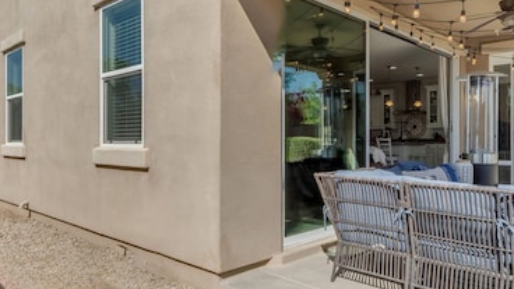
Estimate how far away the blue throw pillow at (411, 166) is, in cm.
510.5
